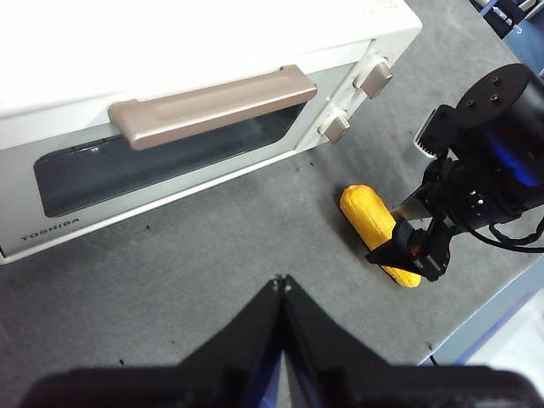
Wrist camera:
The oven at 168,110 has a depth from the camera of 229mm.
The corn at 379,233 has a depth from the camera of 451mm.
The spot at pixel 118,128 has a depth from the camera of 223mm.
The spot at pixel 147,320 has a depth from the camera of 357mm.
